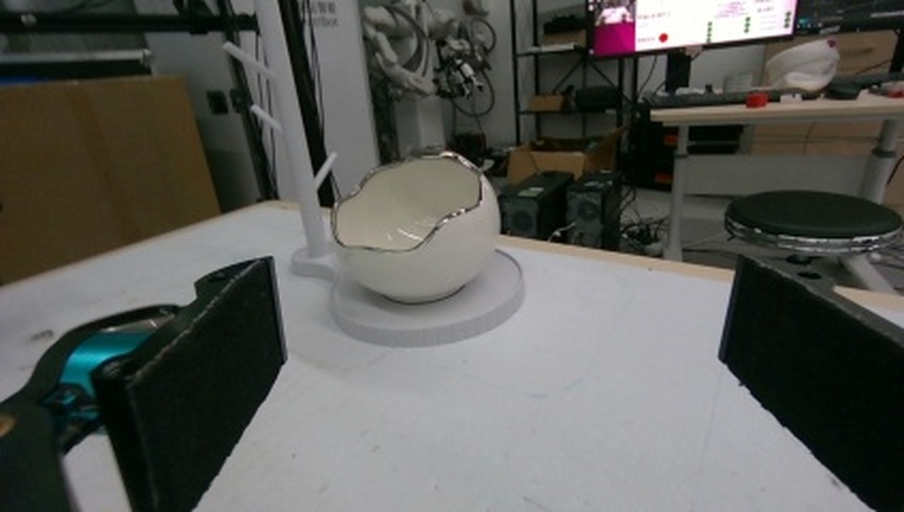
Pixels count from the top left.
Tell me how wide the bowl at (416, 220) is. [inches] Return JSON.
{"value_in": 4.8}
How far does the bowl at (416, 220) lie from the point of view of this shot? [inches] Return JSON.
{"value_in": 16.2}
